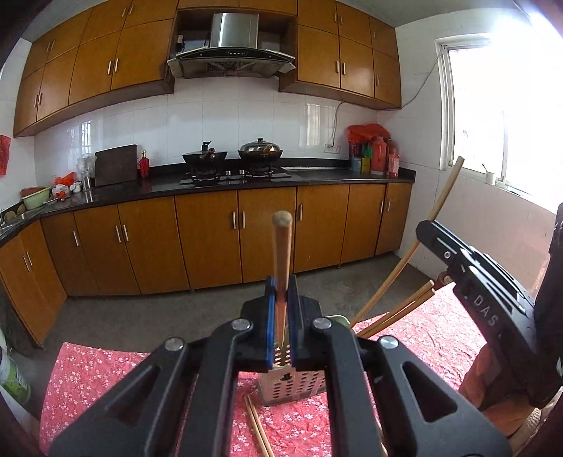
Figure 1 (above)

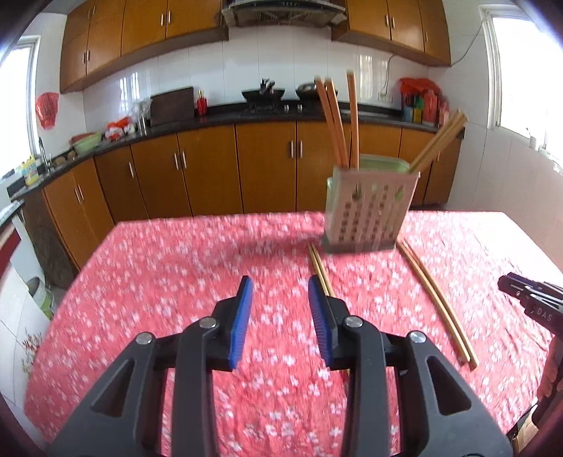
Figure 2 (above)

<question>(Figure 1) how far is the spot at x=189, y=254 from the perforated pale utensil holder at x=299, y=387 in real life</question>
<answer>1.17m</answer>
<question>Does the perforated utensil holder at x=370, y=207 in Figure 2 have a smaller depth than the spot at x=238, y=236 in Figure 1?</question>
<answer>yes</answer>
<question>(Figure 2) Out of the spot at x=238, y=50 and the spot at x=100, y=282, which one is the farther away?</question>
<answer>the spot at x=238, y=50</answer>
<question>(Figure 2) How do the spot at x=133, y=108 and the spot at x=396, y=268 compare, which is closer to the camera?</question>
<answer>the spot at x=396, y=268</answer>
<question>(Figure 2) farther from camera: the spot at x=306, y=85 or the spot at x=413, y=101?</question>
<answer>the spot at x=413, y=101</answer>
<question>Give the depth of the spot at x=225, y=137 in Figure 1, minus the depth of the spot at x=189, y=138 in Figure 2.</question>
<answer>0.40m</answer>
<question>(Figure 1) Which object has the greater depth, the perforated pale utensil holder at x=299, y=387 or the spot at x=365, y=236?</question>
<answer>the spot at x=365, y=236</answer>
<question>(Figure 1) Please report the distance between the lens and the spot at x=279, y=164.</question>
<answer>1.77m</answer>
